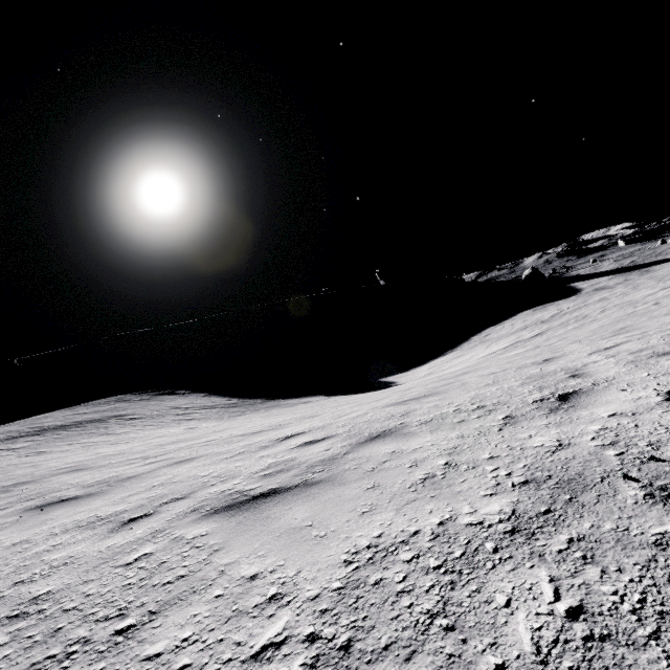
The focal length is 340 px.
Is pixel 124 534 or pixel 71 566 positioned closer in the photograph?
pixel 71 566

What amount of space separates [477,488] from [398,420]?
2780 millimetres

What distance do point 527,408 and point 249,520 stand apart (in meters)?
3.10

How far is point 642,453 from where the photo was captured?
2070 mm

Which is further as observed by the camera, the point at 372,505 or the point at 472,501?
the point at 372,505

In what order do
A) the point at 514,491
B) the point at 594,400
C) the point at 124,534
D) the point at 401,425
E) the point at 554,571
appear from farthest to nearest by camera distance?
1. the point at 401,425
2. the point at 594,400
3. the point at 124,534
4. the point at 514,491
5. the point at 554,571

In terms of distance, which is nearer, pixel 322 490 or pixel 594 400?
pixel 322 490

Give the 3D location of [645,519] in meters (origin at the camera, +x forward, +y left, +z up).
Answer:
(1.49, -1.38, -0.82)

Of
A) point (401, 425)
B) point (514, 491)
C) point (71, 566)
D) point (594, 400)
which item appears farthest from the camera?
point (401, 425)

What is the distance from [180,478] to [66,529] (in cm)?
132

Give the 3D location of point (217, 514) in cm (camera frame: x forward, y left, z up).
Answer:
(287, 101, -154)

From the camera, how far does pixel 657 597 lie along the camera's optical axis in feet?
3.66

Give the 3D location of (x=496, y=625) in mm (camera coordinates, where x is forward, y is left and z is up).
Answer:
(1160, -560, -1006)

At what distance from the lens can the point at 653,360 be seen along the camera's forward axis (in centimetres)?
437

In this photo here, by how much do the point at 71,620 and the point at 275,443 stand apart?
12.5ft

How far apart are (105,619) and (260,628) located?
991mm

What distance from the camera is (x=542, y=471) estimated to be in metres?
2.16

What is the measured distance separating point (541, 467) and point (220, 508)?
2.62m

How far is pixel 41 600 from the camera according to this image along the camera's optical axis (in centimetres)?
214

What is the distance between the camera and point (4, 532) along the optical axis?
411cm

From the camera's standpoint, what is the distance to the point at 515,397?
447 centimetres

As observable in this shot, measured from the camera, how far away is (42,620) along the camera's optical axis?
6.26 feet

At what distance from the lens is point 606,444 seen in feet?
7.61
